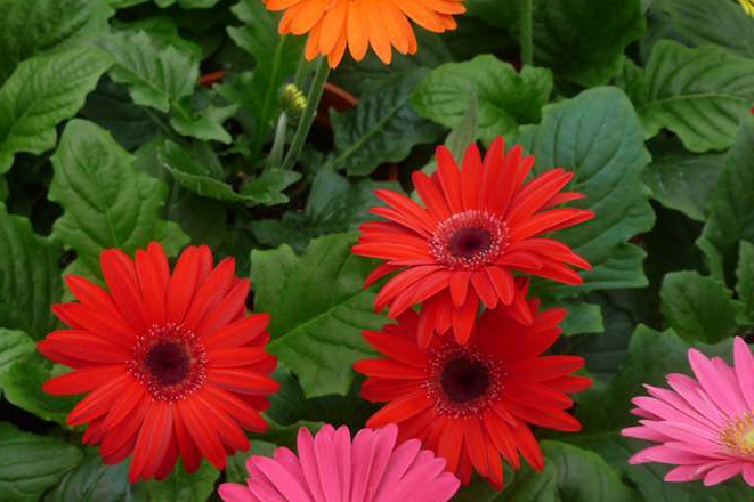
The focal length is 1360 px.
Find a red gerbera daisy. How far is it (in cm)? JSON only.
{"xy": [471, 237], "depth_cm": 51.6}
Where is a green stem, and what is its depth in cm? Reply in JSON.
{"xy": [526, 10], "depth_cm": 68.2}
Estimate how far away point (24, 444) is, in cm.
56.7
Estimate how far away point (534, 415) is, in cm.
51.4
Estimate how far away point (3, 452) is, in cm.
56.7
